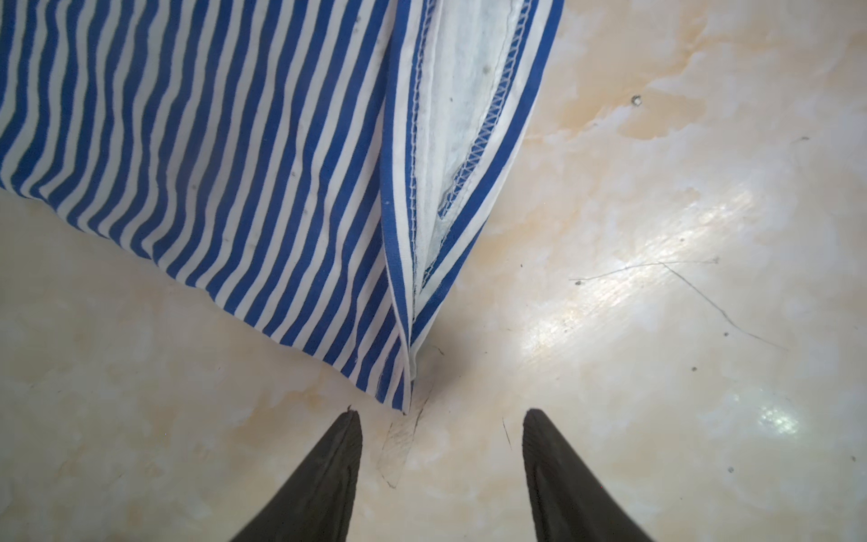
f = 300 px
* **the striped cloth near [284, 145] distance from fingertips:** 115 mm
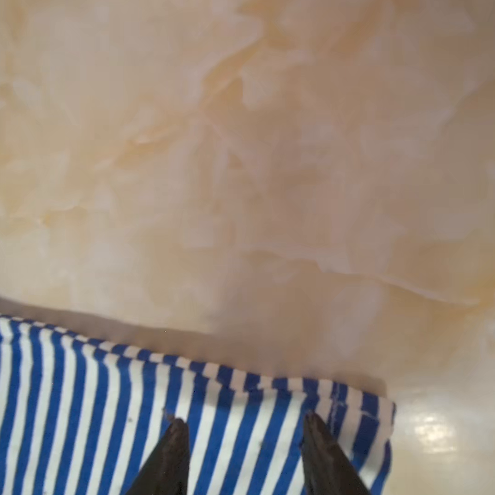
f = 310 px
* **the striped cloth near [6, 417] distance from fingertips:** 108 mm
